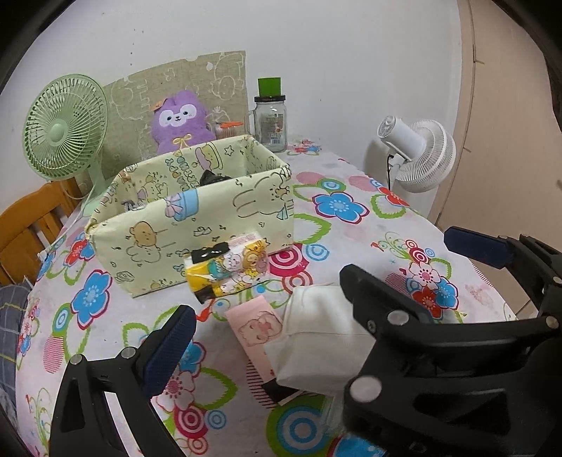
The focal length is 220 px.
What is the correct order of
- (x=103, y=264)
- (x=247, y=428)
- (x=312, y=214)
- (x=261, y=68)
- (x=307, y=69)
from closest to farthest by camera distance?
1. (x=247, y=428)
2. (x=103, y=264)
3. (x=312, y=214)
4. (x=261, y=68)
5. (x=307, y=69)

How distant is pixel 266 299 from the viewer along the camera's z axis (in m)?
0.20

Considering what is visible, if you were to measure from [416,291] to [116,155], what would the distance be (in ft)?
2.35

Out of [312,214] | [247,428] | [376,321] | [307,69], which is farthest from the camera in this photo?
[307,69]

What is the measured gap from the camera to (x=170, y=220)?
152mm

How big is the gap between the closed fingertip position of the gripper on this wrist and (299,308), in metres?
0.03

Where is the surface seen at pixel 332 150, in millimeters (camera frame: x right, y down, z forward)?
(172, -334, 689)

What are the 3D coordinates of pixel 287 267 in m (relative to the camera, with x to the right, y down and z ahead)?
(0.004, 0.023, 0.225)

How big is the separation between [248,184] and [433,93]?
1083 mm

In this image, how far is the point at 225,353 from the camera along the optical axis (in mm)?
158

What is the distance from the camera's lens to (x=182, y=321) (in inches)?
3.62

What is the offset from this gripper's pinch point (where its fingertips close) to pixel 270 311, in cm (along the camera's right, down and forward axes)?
(-1.1, 2.1, 4.9)

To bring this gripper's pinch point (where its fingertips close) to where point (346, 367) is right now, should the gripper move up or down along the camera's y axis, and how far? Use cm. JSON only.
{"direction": "down", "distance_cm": 4.1}

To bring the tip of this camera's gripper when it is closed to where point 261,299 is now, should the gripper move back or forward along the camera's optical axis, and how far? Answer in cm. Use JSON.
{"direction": "forward", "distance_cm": 6.0}

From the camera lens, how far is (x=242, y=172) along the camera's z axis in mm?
303

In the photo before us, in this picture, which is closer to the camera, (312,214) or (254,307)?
(254,307)

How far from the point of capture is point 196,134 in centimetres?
40.2

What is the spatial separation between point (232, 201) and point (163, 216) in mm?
57

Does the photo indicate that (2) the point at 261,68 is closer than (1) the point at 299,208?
No

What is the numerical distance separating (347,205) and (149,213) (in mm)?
263

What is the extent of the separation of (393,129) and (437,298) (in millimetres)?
558

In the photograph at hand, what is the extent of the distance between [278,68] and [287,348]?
2.124 feet

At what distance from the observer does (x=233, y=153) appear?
28.2cm

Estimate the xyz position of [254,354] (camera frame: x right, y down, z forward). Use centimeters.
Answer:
(-2.2, 8.3, 14.9)

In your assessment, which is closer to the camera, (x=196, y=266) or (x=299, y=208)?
(x=196, y=266)

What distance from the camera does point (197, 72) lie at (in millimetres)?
388

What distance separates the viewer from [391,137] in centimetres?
55.0
